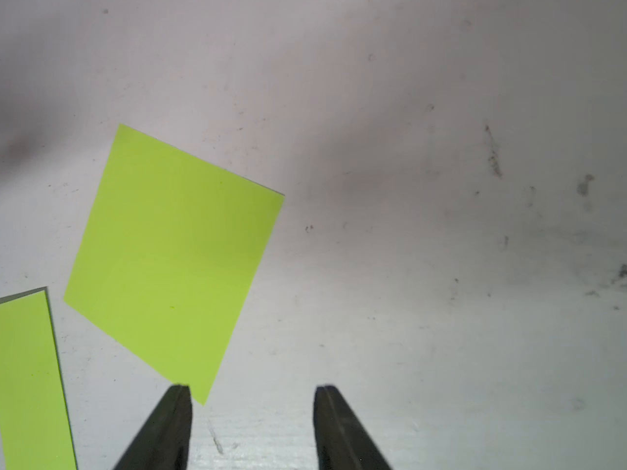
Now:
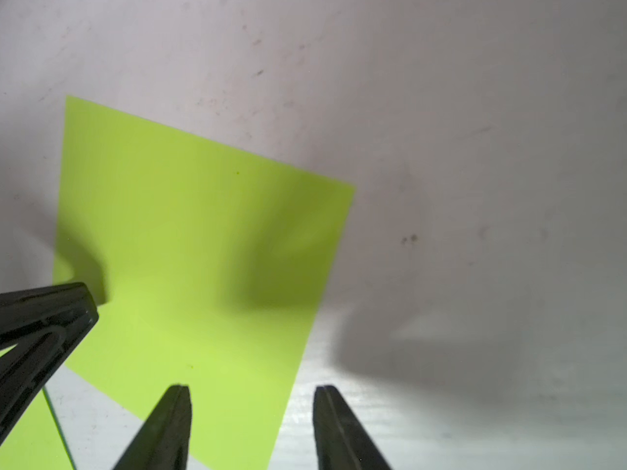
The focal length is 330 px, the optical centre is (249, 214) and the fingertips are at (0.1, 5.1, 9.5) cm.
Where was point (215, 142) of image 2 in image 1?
[210, 163]
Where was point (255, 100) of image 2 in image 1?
[236, 143]
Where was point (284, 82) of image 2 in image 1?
[253, 136]
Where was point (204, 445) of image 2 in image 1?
[167, 363]
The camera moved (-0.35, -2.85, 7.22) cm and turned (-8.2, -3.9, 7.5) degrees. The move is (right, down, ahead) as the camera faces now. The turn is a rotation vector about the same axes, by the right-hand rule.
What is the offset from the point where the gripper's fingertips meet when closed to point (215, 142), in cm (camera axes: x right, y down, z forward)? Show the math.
Match in image 1: (210, 163)
Lens distortion: small
Without the rotation = (210, 163) rotated by (8.2, 3.9, -7.5) degrees = (222, 118)
Shift in y = 118 − 142 = -24 px
Pixels from centre = 118 − 214 = -96 px
Depth = (focal length × move down − pixels from centre × move ahead) ÷ shift = (330 × (-2.85) − (-96) × 7.22) ÷ (-24) = (-940.5 − (-693.12)) ÷ (-24) = -247.38 ÷ (-24) = 10.3 cm
Right of the camera ≈ -1.1 cm
Down from the camera ≈ -2.1 cm
Offset = (right, down, depth) − fingertips = (-1.1, -2.1, 10.3) − (0.1, 5.1, 9.5) = (-1.2, -7.2, 0.8) cm
Would the fingertips close on that exact spot? no
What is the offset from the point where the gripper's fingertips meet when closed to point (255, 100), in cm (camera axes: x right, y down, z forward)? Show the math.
Match in image 1: (236, 143)
Lens distortion: small
Without the rotation = (236, 143) rotated by (8.2, 3.9, -7.5) degrees = (246, 93)
Shift in x = 246 − 255 = -9 px, too small to triangulate
Estimated depth ≈ 10.2 cm
Right of the camera ≈ 0.2 cm
Down from the camera ≈ -3.3 cm
Offset = (right, down, depth) − fingertips = (0.2, -3.3, 10.2) − (0.1, 5.1, 9.5) = (0.1, -8.4, 0.7) cm
Would the fingertips close on that exact spot? no
